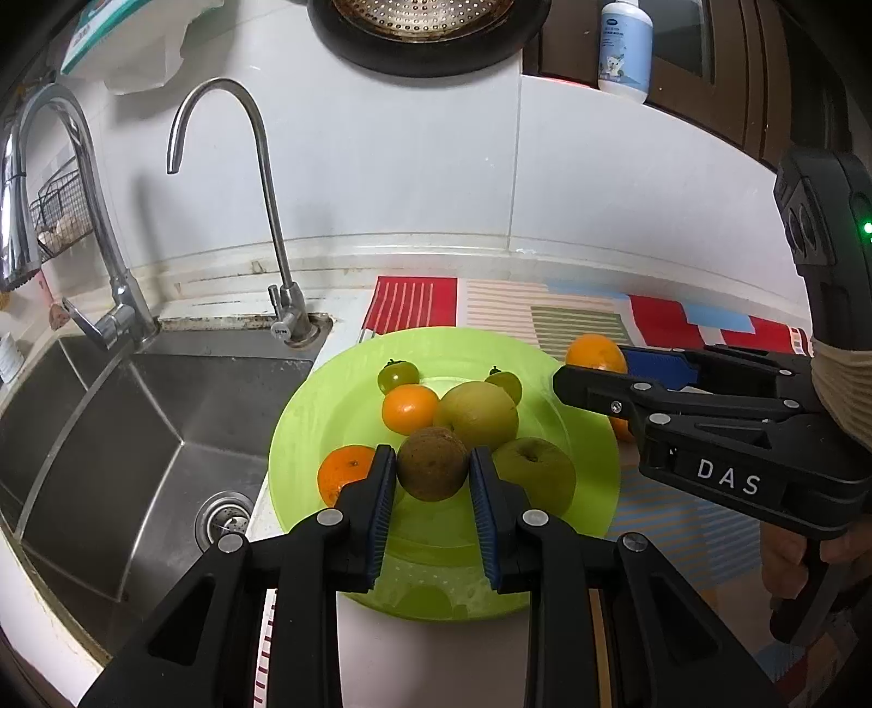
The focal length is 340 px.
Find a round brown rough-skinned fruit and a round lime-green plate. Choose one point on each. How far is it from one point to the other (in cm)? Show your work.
Round brown rough-skinned fruit: pixel (431, 458), depth ≈ 11.1 cm
Round lime-green plate: pixel (431, 571), depth ≈ 14.5 cm
Offset across the image ≈ 7.0 cm
Depth offset = 14.5 − 11.1 = 3.4 cm
Distance = √(offset across the image² + depth offset²) = √(7.0² + 3.4²) = 7.8 cm
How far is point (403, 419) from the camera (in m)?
0.20
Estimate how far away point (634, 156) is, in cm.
25.8
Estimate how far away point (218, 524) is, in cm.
36.1
